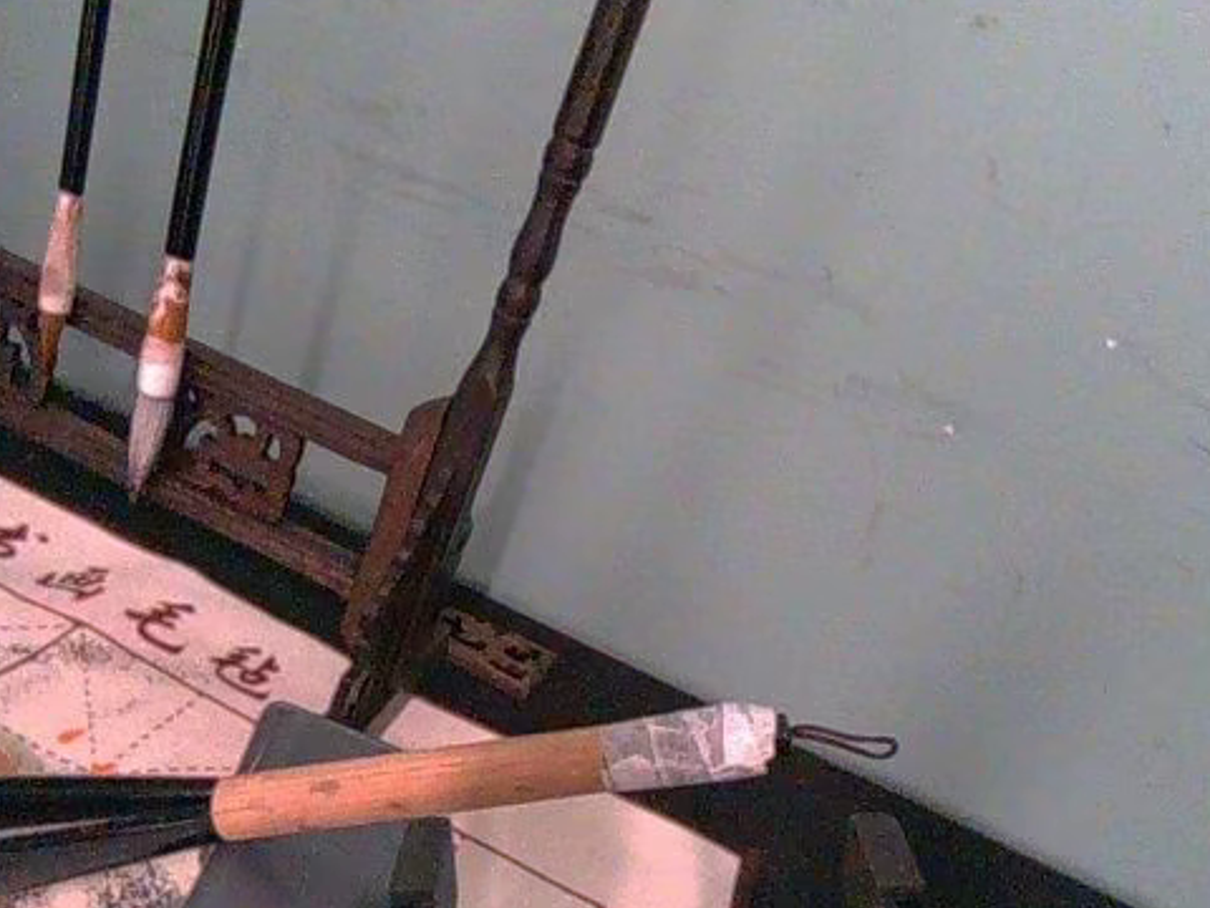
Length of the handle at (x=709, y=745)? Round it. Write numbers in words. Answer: Eleven centimetres
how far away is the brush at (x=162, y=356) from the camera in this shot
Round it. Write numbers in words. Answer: Thirty-one centimetres
